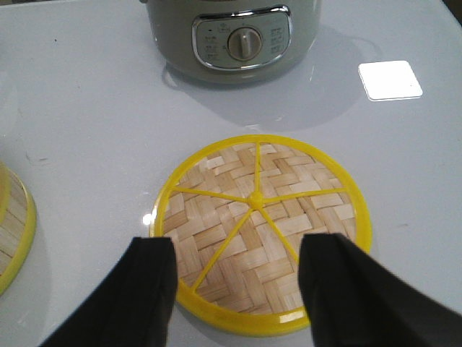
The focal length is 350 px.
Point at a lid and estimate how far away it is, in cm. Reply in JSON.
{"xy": [259, 231], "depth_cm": 33.9}
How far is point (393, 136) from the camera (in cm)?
43.9
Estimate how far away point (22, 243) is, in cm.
36.7
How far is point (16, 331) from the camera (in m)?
0.33
